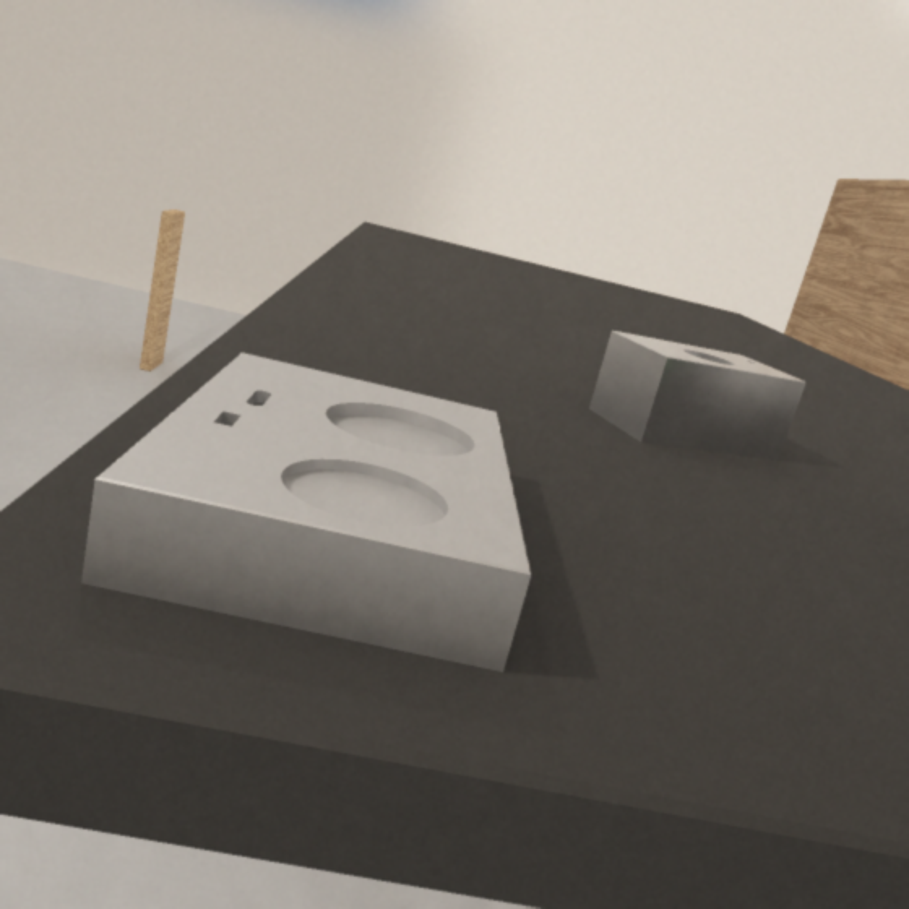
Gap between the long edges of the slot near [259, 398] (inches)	0.2 in
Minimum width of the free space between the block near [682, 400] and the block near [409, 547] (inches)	5.5 in
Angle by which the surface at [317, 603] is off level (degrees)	90°
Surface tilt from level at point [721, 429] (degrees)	90°
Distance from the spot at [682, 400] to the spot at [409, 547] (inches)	11.2 in
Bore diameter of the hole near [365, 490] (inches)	1.6 in
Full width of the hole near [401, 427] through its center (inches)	1.8 in
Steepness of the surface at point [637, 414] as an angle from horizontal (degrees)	90°
